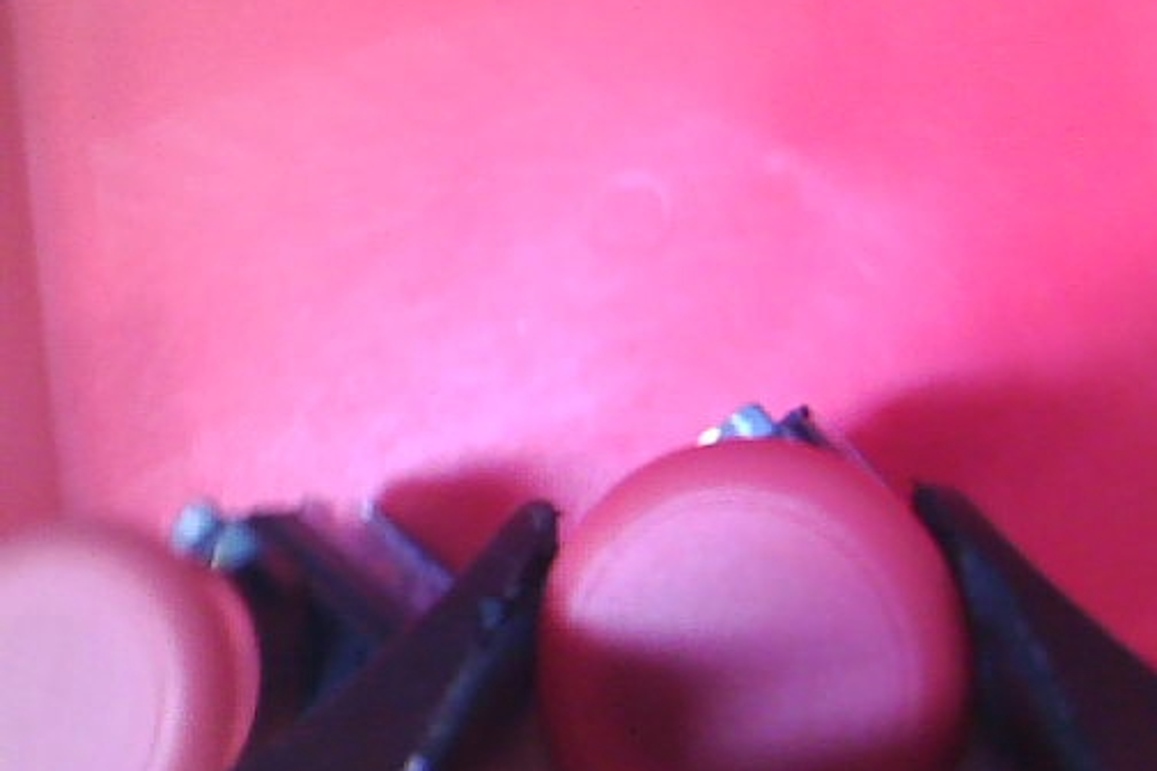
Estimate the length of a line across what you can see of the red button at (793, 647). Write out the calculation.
True size ≈ 3.3 cm
Opposite edges: (542, 647), (965, 647)
Apparent size = 965 - 542 = 423 px
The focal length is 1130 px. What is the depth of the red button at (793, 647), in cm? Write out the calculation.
Distance from the camera = focal length × true size / apparent size = 1130 × 3.3 / 423 = 8.8 cm
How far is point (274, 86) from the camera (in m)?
0.221
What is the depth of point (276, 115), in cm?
21.9
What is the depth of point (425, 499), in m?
0.199
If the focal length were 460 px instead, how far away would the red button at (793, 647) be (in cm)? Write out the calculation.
Distance from the camera = focal length × true size / apparent size = 460 × 3.3 / 423 = 3.6 cm
